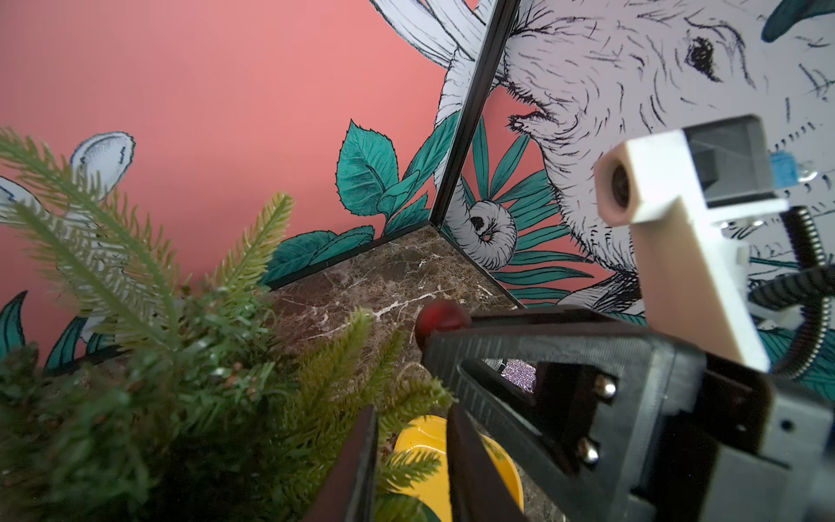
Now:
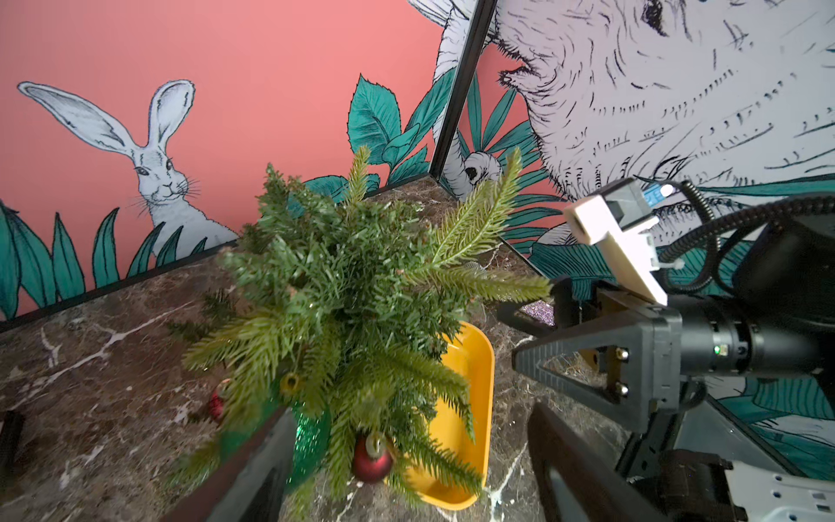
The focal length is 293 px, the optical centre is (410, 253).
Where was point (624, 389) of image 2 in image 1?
moved
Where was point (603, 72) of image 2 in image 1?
[637, 121]
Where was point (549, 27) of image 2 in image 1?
[568, 69]
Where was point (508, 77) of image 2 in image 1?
[519, 122]
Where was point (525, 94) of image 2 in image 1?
[540, 141]
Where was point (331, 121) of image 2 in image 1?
[316, 172]
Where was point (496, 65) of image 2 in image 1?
[506, 109]
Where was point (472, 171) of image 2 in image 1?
[479, 221]
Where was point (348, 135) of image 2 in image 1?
[337, 187]
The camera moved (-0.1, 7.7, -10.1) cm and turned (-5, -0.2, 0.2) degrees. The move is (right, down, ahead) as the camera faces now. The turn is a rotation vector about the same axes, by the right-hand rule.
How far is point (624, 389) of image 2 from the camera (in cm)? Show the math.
Same point in image 1: it moved, so can't triangulate
Depth ≈ 17.2 cm
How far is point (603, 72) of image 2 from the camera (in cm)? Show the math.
Same point in image 1: (637, 121)
Lens distortion: small, but non-square pixels can throw off triangulation
Depth ≈ 54.1 cm
